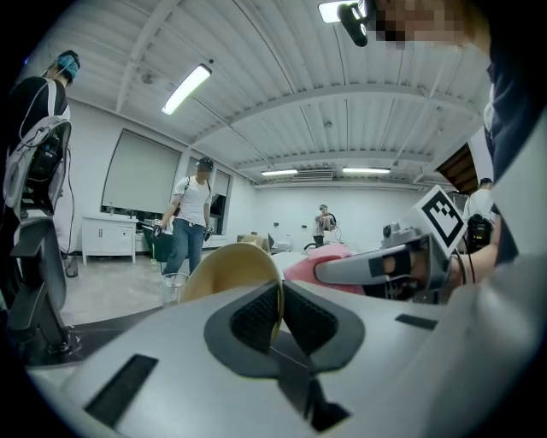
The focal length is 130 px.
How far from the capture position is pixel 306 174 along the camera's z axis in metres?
4.098

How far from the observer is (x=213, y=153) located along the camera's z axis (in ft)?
10.950

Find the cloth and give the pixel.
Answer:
(322, 255)

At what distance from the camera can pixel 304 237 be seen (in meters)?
4.590

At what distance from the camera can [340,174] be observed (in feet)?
12.772

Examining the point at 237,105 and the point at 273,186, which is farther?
the point at 273,186

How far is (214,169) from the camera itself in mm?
3666

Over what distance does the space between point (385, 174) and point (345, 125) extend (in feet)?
8.115

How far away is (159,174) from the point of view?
239.4 centimetres

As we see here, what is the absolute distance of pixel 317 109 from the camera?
5.634 feet

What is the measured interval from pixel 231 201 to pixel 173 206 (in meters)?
3.136

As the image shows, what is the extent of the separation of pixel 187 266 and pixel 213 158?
302.2cm

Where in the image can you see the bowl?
(230,270)

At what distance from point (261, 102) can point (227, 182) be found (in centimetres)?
311.5

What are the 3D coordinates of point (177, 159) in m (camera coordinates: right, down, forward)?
(-2.557, -1.532, 2.736)

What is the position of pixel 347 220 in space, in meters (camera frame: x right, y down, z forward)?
(2.413, 0.076, 3.988)

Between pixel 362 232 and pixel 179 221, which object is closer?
pixel 179 221

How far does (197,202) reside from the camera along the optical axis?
55.15 inches

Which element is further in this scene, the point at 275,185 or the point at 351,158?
the point at 275,185
